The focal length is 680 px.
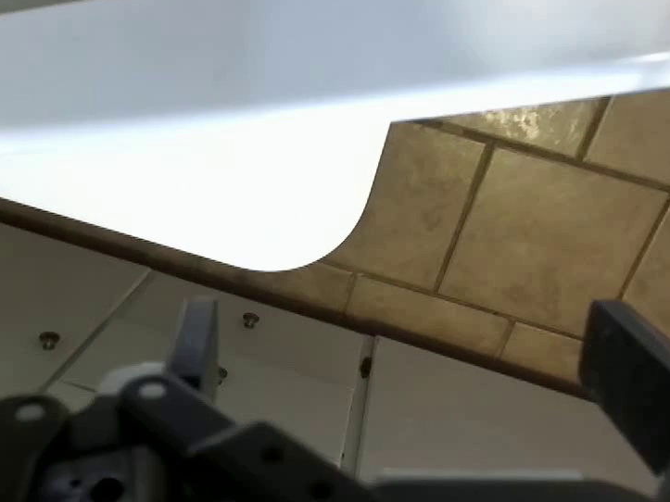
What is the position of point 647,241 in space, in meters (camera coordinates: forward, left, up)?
(1.214, -0.527, 0.017)

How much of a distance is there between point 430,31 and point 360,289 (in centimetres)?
116.1

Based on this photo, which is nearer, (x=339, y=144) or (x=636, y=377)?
(x=636, y=377)

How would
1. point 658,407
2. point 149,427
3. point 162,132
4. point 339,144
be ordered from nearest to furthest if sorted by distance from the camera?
point 149,427, point 658,407, point 162,132, point 339,144

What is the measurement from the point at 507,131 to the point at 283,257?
2.457 ft

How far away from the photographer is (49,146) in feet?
0.600

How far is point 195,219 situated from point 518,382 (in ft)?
3.067

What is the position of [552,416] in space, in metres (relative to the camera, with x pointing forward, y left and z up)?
(1.199, -0.367, -0.282)

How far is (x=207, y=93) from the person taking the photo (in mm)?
167

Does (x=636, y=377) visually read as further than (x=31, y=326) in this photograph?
No

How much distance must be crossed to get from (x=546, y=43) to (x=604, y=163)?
1096 mm

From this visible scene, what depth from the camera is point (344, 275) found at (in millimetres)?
1306

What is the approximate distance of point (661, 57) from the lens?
15.3 cm

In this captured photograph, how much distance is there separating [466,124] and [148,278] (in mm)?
630

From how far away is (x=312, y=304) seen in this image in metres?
1.333

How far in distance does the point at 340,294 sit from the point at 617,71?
117.1cm

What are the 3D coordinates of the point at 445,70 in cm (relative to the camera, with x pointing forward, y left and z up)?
(15.9, -2.5, 4.1)

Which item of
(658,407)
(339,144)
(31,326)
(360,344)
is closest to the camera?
(658,407)

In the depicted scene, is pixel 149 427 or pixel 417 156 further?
pixel 417 156

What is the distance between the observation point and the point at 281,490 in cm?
8.4

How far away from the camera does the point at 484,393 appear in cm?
120.2

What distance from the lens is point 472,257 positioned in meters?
1.260

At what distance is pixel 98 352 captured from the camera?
0.994 metres
